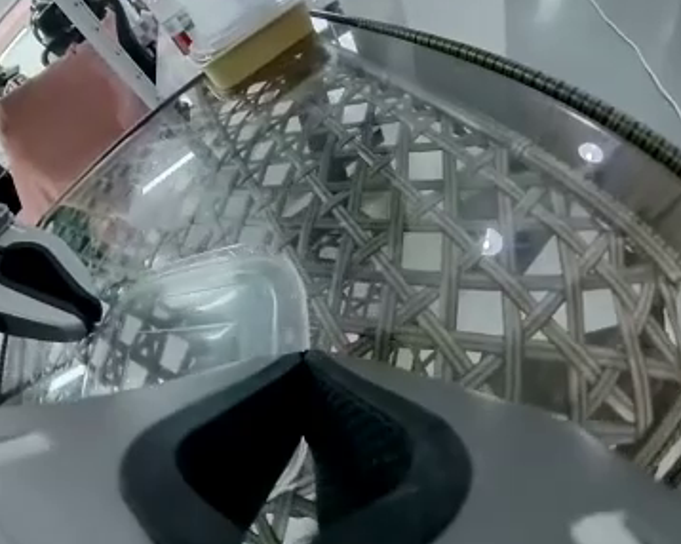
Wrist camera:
nearer of the tub at column 265, row 42 and the spot at column 350, row 204:
the spot at column 350, row 204
distance the tub at column 265, row 42 to the spot at column 465, row 82:
24.2 cm
the container at column 189, row 309 depth estimate:
18.6 cm
distant one of the spot at column 491, row 217, the spot at column 381, row 204:
the spot at column 381, row 204
the spot at column 225, row 179 depth:
22.9 cm
the spot at column 465, row 82 range from camera:
17.4 cm
the spot at column 61, row 388 observed depth:
19.4 cm
range to the spot at column 272, row 181:
20.8 cm
